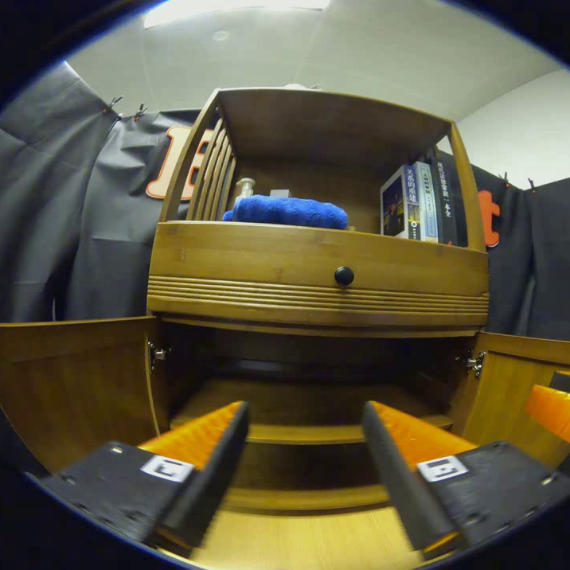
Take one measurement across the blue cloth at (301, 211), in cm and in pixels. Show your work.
Physical size ≈ 16.0 cm
Opposite edges: (235, 207), (347, 215)
Size in the image = √((347 − 235)² + (215 − 207)²) = 112 px
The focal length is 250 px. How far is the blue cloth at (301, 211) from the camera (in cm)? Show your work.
Distance = focal length × physical size / size in the image = 250 × 16.0 / 112 = 35.7 cm
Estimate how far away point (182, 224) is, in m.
0.300
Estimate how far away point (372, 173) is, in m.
0.643
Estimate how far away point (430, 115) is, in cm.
37.6
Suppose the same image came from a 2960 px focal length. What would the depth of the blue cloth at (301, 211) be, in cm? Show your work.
Distance = focal length × physical size / size in the image = 2960 × 16.0 / 112 = 422.9 cm
